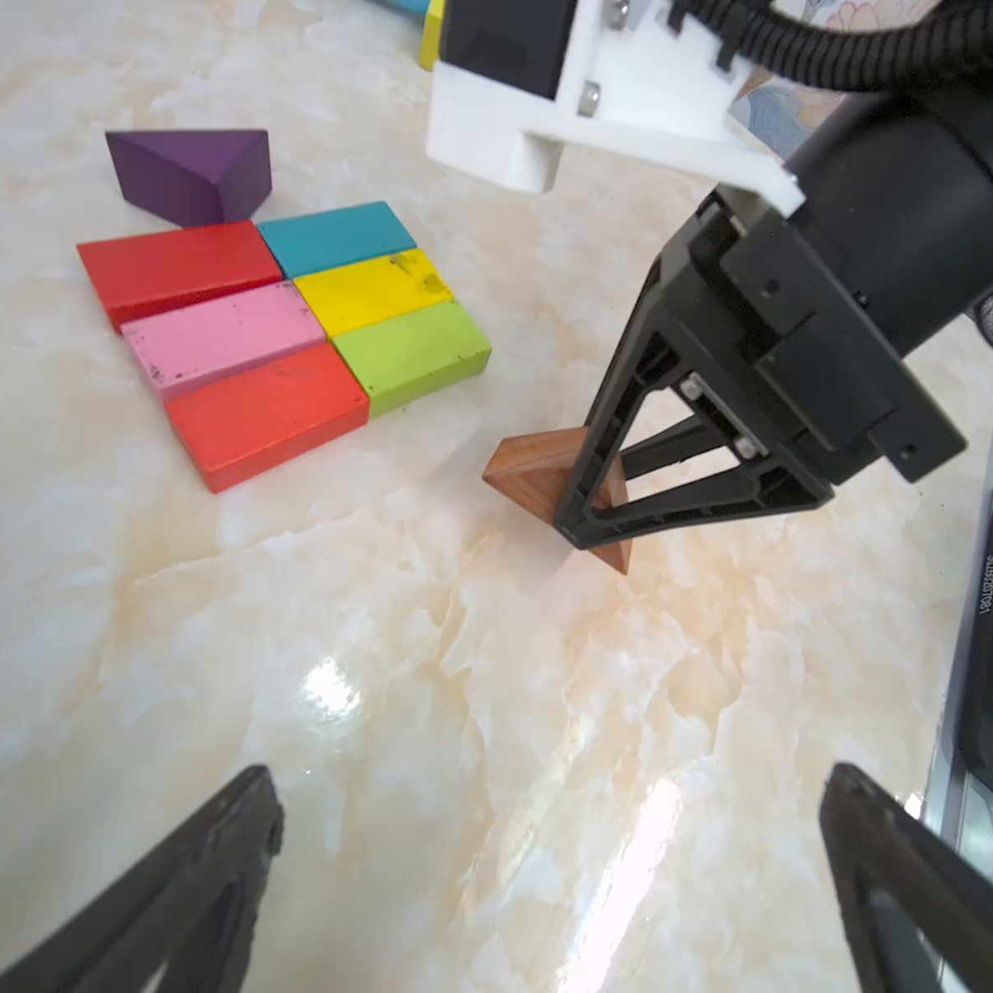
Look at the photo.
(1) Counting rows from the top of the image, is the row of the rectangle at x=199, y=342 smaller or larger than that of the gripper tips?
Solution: Smaller.
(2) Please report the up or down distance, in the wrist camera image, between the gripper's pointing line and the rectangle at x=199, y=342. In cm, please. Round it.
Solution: Up by 4cm.
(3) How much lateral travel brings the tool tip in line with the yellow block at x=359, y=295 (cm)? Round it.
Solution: Left by 8cm.
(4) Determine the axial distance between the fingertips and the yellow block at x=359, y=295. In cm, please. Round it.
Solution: About 18cm.
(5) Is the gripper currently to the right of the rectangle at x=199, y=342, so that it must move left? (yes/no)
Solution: Yes.
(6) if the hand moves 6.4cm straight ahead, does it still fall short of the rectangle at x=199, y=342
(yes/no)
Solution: Yes.
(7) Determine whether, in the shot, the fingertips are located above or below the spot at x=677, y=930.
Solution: Above.
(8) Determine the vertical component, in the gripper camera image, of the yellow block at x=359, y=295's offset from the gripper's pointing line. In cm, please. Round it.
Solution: Up by 5cm.
